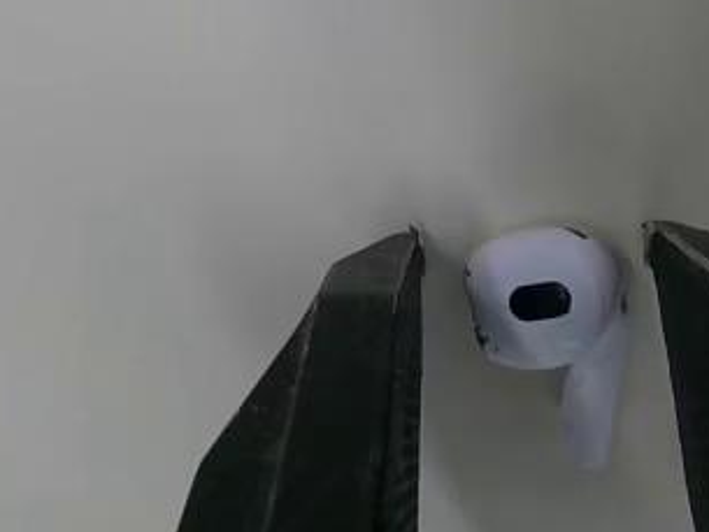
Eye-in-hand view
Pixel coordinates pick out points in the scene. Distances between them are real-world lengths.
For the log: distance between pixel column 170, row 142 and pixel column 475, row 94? 3.3 centimetres
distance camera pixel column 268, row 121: 9.7 centimetres
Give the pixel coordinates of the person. I don't see a person.
